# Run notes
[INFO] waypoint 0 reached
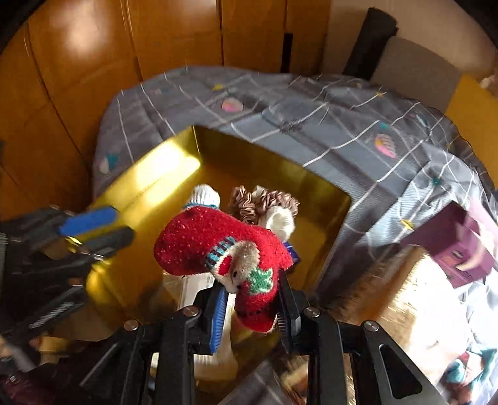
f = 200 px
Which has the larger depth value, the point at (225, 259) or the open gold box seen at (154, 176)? the open gold box seen at (154, 176)
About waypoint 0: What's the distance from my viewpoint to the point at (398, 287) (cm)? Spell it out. eleven centimetres
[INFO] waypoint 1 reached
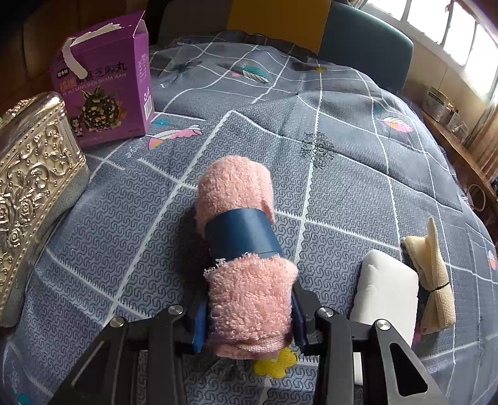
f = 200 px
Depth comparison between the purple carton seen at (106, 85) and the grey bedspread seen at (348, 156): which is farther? the grey bedspread
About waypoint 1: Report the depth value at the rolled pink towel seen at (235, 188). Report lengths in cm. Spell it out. eleven centimetres
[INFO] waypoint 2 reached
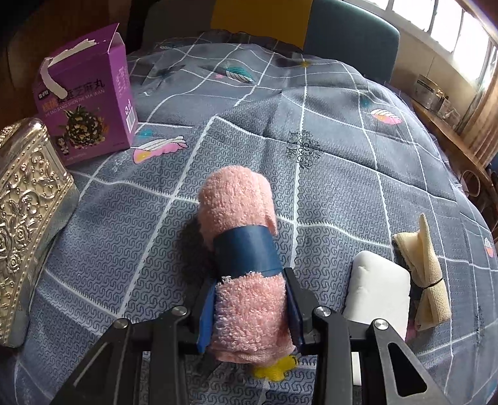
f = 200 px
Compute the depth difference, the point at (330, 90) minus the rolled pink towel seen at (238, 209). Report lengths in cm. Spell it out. twenty centimetres
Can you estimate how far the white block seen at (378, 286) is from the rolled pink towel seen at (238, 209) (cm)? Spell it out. eleven centimetres
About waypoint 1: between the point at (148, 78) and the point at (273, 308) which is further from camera the point at (148, 78)
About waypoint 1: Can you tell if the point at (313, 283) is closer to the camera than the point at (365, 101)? yes
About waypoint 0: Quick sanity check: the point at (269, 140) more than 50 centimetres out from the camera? no
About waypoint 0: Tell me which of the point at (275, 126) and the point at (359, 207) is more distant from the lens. the point at (275, 126)
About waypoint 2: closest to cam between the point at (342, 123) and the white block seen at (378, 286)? the white block seen at (378, 286)
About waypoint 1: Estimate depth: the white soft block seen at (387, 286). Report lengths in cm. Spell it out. eleven centimetres
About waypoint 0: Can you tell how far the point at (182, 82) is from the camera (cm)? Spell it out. sixty centimetres
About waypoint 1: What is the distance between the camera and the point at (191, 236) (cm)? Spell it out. thirteen centimetres
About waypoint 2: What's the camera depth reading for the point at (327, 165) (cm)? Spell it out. twenty-one centimetres
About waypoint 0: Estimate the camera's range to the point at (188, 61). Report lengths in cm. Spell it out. seventy centimetres
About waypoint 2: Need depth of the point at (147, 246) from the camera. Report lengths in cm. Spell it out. thirteen centimetres
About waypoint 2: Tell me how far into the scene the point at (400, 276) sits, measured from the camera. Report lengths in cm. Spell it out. eleven centimetres
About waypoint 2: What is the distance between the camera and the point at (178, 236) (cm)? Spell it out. fourteen centimetres
